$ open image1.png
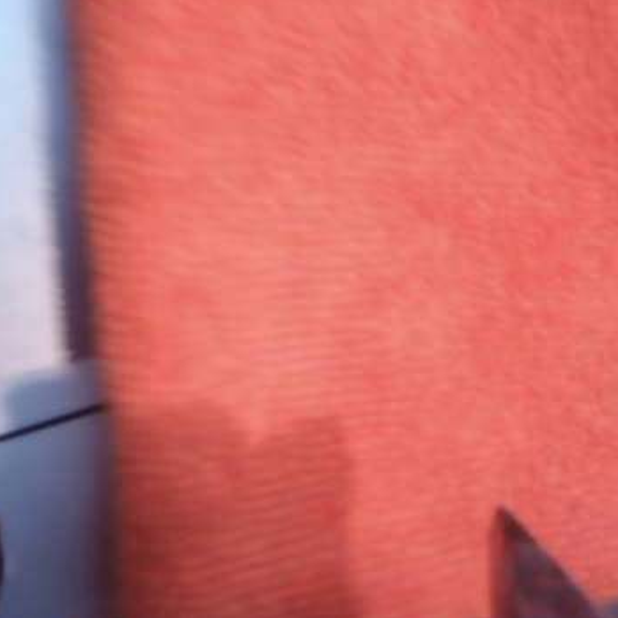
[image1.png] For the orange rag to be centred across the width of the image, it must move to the left.
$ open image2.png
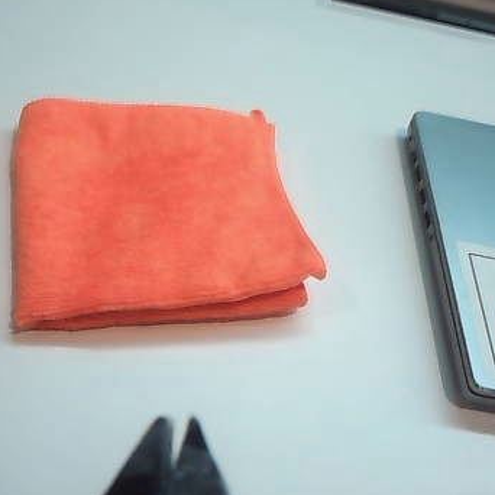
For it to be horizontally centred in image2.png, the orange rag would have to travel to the right.
